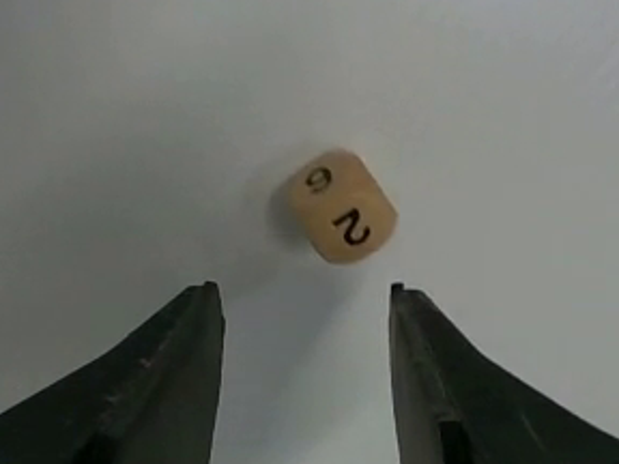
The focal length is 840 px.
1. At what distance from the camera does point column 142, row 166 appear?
152mm
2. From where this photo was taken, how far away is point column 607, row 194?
179mm
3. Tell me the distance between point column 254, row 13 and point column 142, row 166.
34mm
